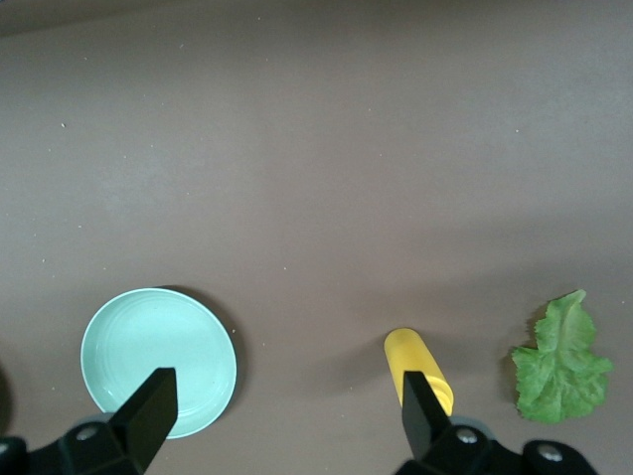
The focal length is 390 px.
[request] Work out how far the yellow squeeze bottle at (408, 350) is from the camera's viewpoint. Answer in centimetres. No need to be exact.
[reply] 41 cm.
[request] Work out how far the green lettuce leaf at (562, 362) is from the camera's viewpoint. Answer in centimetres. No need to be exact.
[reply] 46 cm.
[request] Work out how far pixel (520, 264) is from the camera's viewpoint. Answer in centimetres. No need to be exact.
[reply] 46 cm.
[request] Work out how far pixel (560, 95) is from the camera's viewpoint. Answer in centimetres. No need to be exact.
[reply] 43 cm.
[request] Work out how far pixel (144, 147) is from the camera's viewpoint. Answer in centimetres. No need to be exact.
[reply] 47 cm.
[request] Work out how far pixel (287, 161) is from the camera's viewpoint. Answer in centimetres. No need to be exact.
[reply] 46 cm.
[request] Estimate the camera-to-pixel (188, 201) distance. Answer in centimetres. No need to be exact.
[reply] 48 cm.
